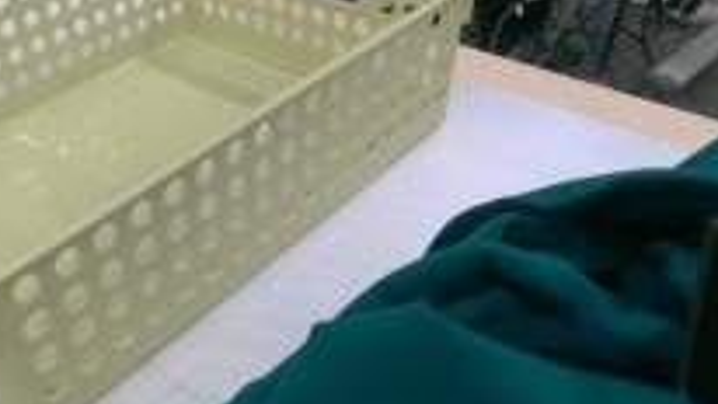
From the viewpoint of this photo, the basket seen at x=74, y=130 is 40 centimetres away.
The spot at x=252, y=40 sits 47 centimetres from the camera.
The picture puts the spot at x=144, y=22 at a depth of 46 centimetres.
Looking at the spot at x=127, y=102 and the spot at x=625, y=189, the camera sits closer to the spot at x=625, y=189.
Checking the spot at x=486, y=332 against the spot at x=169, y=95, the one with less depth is the spot at x=486, y=332.
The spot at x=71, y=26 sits 41 centimetres from the camera.
